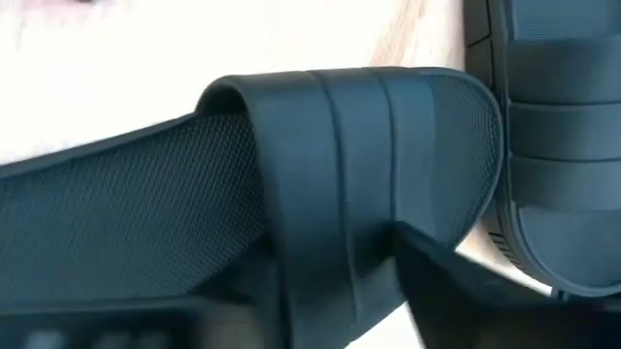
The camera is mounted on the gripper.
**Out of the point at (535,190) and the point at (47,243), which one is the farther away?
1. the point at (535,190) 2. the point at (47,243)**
1

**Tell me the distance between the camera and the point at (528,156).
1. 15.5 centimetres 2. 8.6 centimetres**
1

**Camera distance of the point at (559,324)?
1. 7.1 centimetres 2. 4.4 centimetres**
2

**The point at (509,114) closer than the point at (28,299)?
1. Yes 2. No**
2

